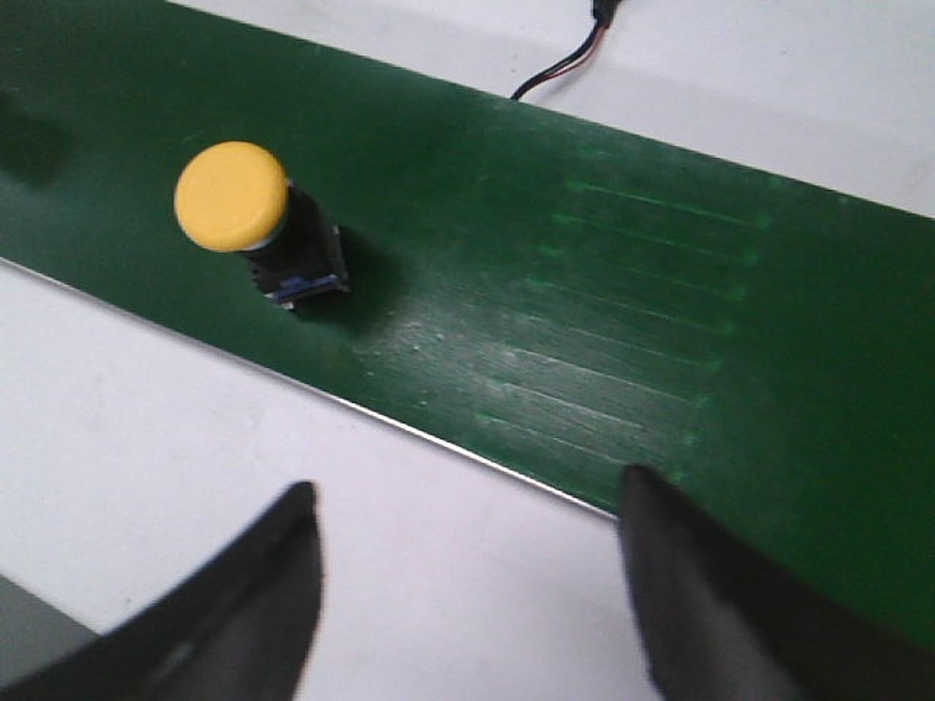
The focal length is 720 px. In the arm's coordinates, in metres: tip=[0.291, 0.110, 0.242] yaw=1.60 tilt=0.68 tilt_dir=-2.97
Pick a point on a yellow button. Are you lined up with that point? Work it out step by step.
Yellow button: pixel (231, 189)
Where the gripper would land if lowered vertically: (538, 554)
Error right in the picture ≈ -0.087 m
Error up in the picture ≈ 0.113 m
Picture right, in the arm's axes = (cos(yaw), sin(yaw)) = (cos(1.60), sin(1.60)) = (-0.029, 1.000)
Picture up, in the arm's axes = (-sin(yaw), cos(yaw)) = (-1.000, -0.029)
Move = error right × picture right + error up × picture up = -0.087 × (-0.029, 1.000) + 0.113 × (-1.000, -0.029) = (-0.110, -0.090) m
Goal = tip + move = (0.291, 0.110) + (-0.110, -0.090) = (0.181, 0.020) m
Length of the move = √((-0.110)² + (-0.090)²) = 0.142 m
Lined up (within 0.02 m)? 0.142 ≥ 0.02, so no
